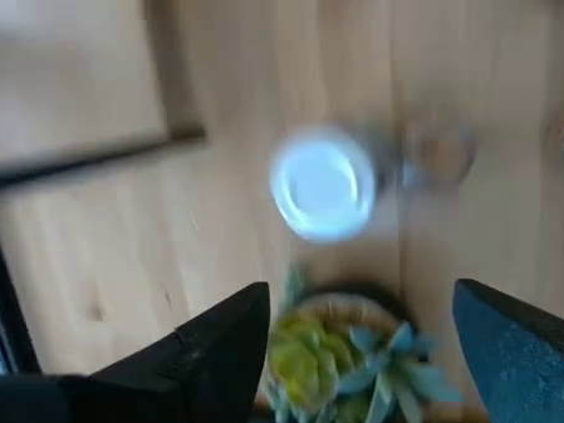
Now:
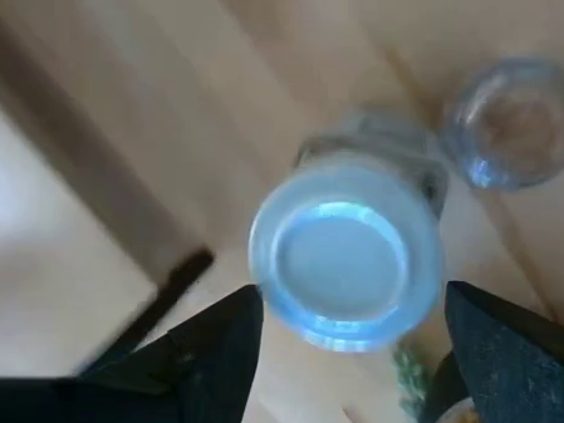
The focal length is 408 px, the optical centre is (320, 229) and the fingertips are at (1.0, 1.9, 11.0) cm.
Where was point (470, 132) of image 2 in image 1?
[411, 147]
